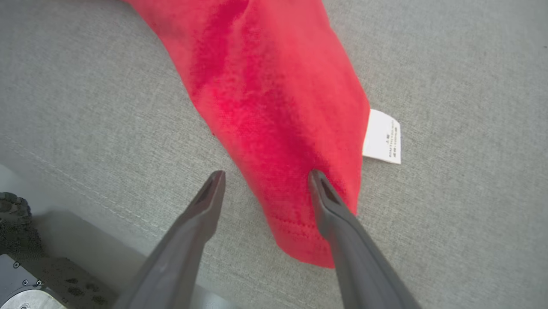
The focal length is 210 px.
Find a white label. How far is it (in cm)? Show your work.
Position in the image: (382, 136)
Endpoints: (380, 160), (389, 115)
Size in pixels = √((389 − 380)² + (160 − 115)²) = 46 px
True size ≈ 2.7 cm
Depth = focal length × true size / size in pixels = 210 × 2.7 / 46 = 12.3 cm
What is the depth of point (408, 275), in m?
0.111
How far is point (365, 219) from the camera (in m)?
0.114
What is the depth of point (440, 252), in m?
0.113
